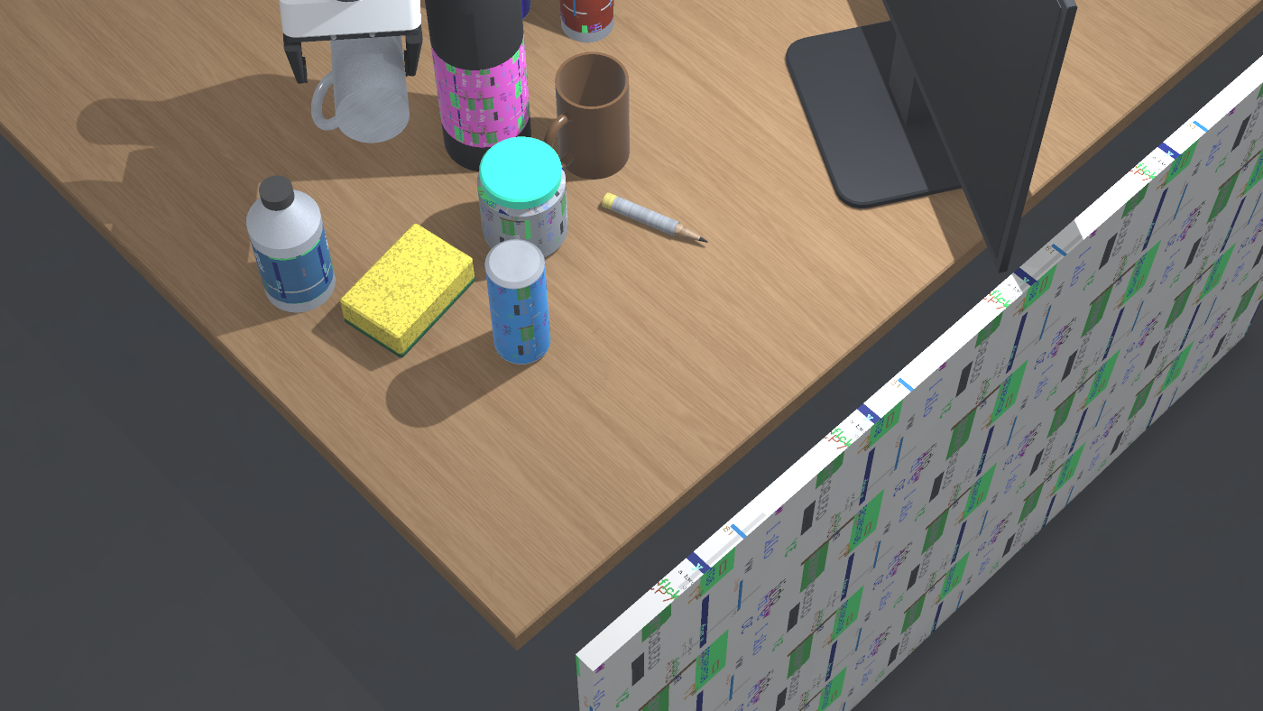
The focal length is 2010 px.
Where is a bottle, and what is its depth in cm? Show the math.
Location: (290, 246)
Edges: (253, 252), (325, 235)
Span in pixels = sqrt((325 - 253)^2 + (252 - 235)^2) = 74 px
Real span ≈ 6.7 cm
Distance = focal length * real span / span in pixels = 2010 * 6.7 / 74 = 182.0 cm
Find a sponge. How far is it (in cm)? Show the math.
Location: (408, 290)
Edges: (365, 335), (450, 245)
Span in pixels = sqrt((450 - 365)^2 + (335 - 245)^2) = 124 px
Real span ≈ 11.8 cm
Distance = focal length * real span / span in pixels = 2010 * 11.8 / 124 = 191.3 cm
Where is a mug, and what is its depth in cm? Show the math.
Location: (365, 89)
Edges: (355, 39), (362, 142)
Span in pixels = sqrt((362 - 355)^2 + (142 - 39)^2) = 103 px
Real span ≈ 9.2 cm
Distance = focal length * real span / span in pixels = 2010 * 9.2 / 103 = 179.5 cm
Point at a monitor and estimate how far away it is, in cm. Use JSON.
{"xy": [965, 91], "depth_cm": 177.4}
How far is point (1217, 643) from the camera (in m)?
2.37
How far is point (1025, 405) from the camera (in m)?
2.01
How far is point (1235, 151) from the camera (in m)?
1.97
